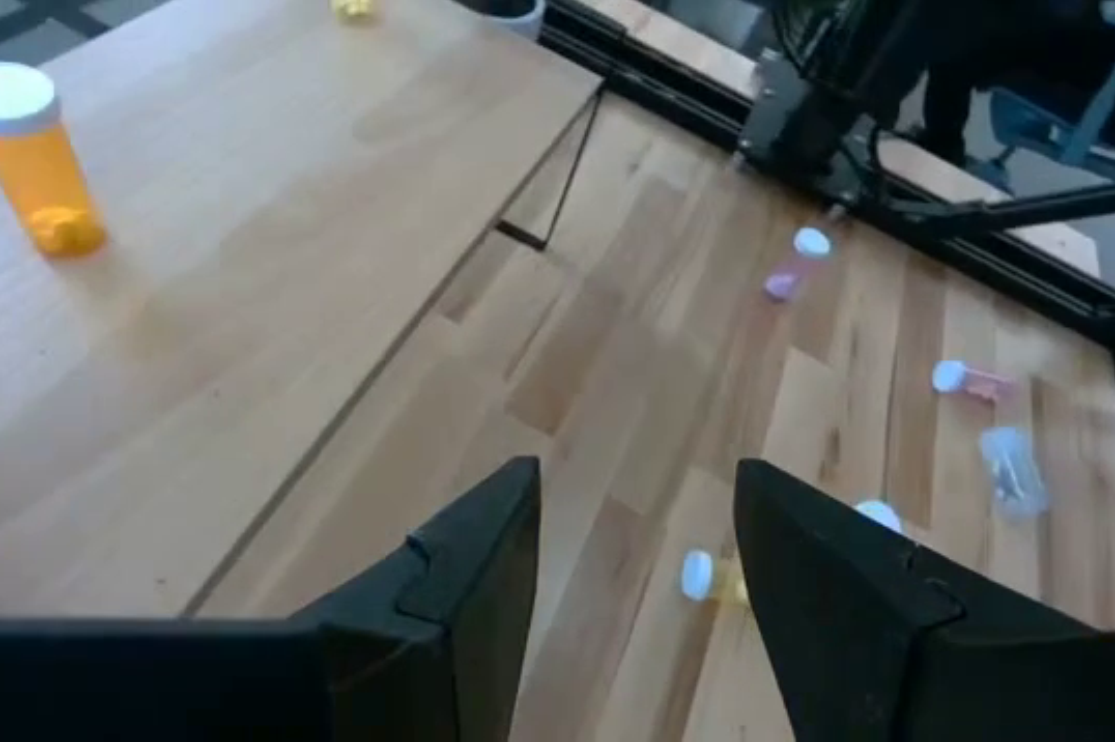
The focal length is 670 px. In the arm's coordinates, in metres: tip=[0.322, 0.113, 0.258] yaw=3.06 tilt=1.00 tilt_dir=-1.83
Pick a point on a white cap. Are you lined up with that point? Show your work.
White cap: at (1, 102)
Going straight down, the gripper lands at: (513, 665)
Offset right in the picture ~ -0.173 m
Offset up in the picture ~ 0.128 m
Picture right, in the arm's axes = (cos(yaw), sin(yaw)) = (cos(3.06), sin(3.06)) = (-0.997, 0.082)
Picture up, in the arm's axes = (-sin(yaw), cos(yaw)) = (-0.082, -0.997)
Move = offset right * picture right + offset up * picture up = -0.173 * (-0.997, 0.082) + 0.128 * (-0.082, -0.997) = (0.162, -0.142) m
New position = tip + move = (0.322, 0.113) + (0.162, -0.142) = (0.484, -0.029) m
Distance to move = sqrt(0.162**2 + (-0.142)**2) = 0.215 m
Lined up (within 0.02 m)? 0.215 >= 0.02, so no
